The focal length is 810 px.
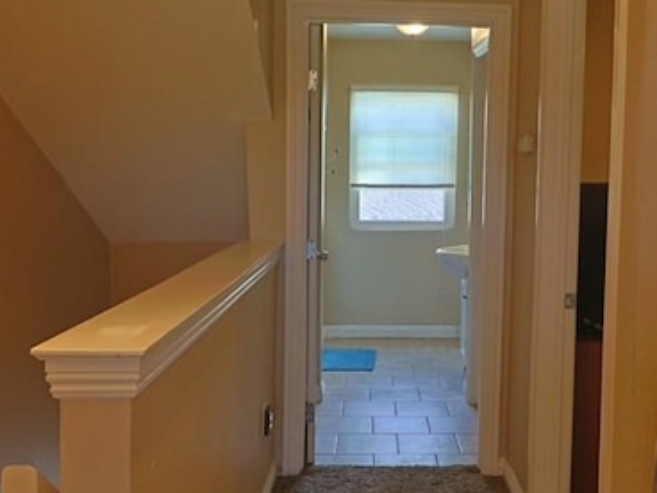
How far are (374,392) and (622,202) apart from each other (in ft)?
10.6

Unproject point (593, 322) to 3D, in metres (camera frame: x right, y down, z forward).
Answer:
(0.98, 0.28, 2.94)

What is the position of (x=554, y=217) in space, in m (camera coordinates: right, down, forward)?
(0.76, -0.10, 2.67)

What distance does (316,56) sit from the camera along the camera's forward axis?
3.40 meters

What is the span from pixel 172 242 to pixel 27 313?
2.53 ft

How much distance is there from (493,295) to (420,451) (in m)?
0.88

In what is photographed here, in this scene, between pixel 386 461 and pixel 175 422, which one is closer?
pixel 175 422

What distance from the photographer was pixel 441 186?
610cm

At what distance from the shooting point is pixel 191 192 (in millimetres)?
3516

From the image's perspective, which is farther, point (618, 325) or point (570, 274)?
point (570, 274)

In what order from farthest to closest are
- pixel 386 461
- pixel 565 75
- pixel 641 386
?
pixel 386 461 → pixel 565 75 → pixel 641 386

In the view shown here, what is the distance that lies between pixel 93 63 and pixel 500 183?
1581 millimetres

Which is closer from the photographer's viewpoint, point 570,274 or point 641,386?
point 641,386

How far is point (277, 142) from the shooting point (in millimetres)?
3249

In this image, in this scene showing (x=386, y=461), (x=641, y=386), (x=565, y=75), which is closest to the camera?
(x=641, y=386)

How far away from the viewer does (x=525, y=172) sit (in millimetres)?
3021

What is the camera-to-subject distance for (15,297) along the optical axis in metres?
3.19

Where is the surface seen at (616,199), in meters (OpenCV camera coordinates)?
(0.62, -0.10, 1.71)

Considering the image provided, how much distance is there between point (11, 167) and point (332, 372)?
8.68 ft

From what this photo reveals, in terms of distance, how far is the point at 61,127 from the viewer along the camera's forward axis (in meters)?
3.19

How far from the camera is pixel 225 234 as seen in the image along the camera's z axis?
3.77 metres

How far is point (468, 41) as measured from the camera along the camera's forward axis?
5891 millimetres

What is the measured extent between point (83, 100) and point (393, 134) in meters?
3.33
